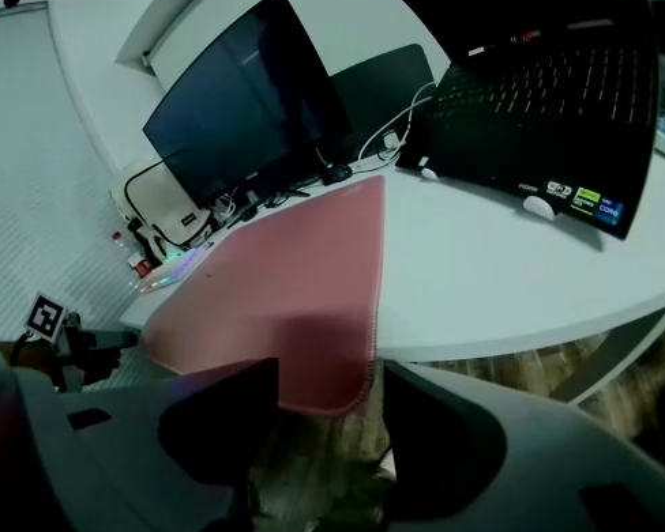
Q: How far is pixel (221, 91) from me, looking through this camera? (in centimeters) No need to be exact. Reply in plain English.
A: Pixel (221, 91) lies at roughly 38 centimeters from the camera.
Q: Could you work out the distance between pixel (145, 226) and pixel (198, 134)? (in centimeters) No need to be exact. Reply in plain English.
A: The distance of pixel (145, 226) from pixel (198, 134) is about 35 centimeters.
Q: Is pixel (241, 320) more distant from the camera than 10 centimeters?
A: yes
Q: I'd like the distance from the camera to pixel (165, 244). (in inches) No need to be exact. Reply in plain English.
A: From the viewpoint of this photo, pixel (165, 244) is 23 inches away.
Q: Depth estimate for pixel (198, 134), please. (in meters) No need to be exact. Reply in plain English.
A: From where the picture was taken, pixel (198, 134) is about 0.47 meters away.
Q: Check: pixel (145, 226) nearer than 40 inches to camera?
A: yes
